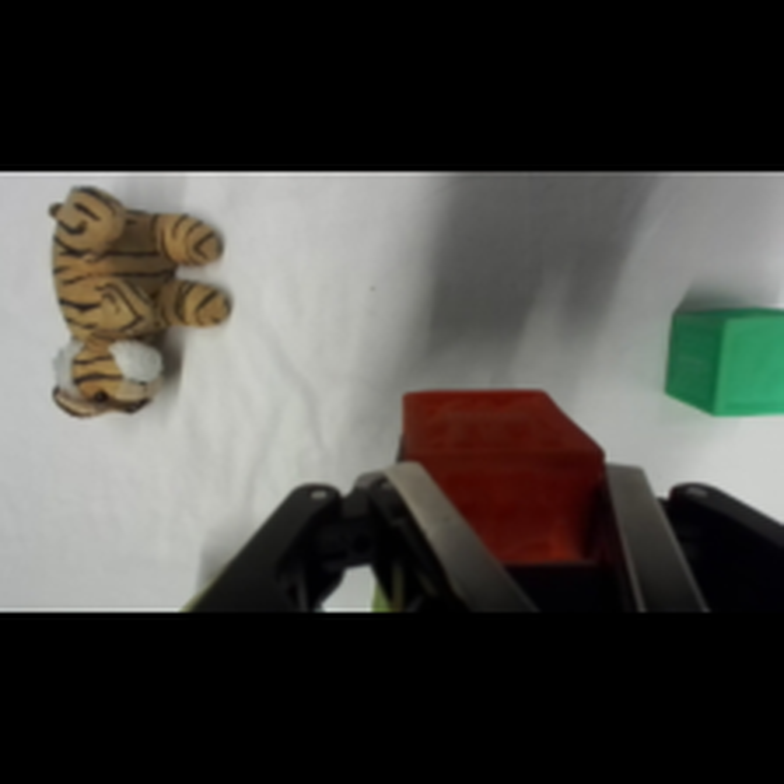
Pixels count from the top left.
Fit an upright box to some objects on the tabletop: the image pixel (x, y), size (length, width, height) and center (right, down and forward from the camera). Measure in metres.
- tiger plush toy: [113, 267], [0.125, 0.080, 0.075], [-0.154, -0.048, 0.263] m

